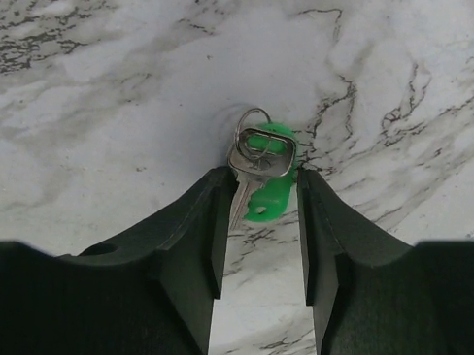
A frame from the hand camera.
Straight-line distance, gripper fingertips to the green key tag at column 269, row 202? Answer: 1.4 centimetres
